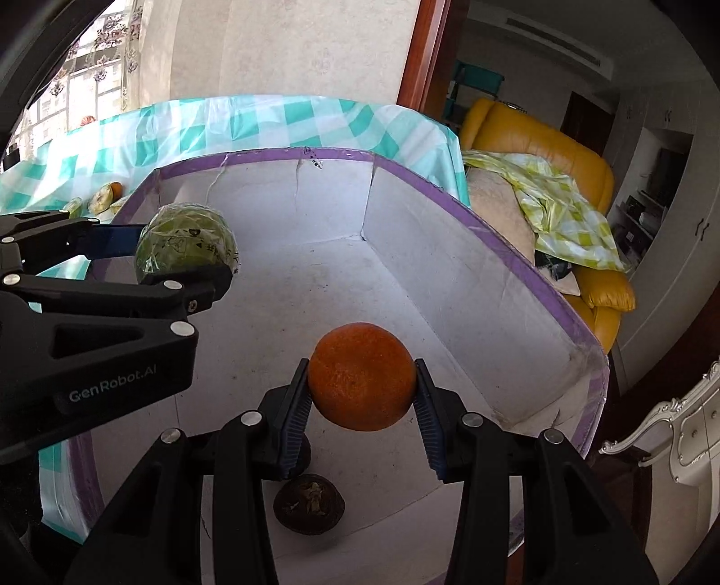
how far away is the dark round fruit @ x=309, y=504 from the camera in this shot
0.119 meters
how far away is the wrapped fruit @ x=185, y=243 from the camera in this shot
0.103 meters
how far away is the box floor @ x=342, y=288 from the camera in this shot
0.283 meters
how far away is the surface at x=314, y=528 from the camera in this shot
0.113 meters
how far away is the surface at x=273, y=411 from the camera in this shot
0.083 meters
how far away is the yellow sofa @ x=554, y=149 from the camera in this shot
0.874 meters
